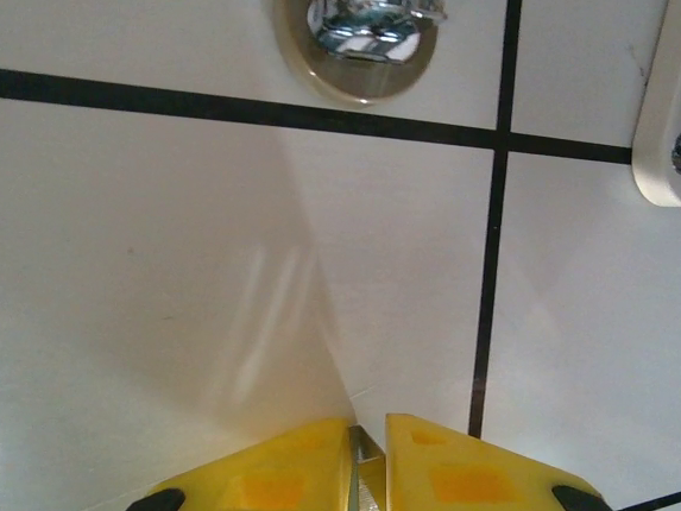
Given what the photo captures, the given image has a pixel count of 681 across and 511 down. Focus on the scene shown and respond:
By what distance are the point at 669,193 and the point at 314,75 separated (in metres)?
0.09

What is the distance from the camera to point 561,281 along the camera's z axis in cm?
11.0

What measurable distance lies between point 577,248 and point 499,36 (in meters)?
0.05

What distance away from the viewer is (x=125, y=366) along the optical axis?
7.8 centimetres

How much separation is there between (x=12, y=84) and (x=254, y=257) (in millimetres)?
42

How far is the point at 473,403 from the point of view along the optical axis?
0.10 meters

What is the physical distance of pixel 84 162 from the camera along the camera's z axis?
0.07 metres

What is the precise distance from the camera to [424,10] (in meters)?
0.07

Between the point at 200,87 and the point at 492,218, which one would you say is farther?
the point at 492,218

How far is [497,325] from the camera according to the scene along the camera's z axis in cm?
10.4

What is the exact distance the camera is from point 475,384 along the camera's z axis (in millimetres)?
105

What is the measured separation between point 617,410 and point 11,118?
5.81 inches

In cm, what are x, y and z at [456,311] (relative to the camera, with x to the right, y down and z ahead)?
(2.5, 1.2, 10.0)

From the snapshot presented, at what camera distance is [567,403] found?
0.380 ft

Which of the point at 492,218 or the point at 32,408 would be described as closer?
the point at 32,408

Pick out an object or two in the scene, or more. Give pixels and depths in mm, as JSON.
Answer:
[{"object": "thin metallic staple strip", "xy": [365, 502], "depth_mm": 97}]

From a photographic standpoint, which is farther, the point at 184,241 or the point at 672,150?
the point at 672,150

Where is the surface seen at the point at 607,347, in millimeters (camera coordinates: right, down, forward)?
(70, 24, 118)
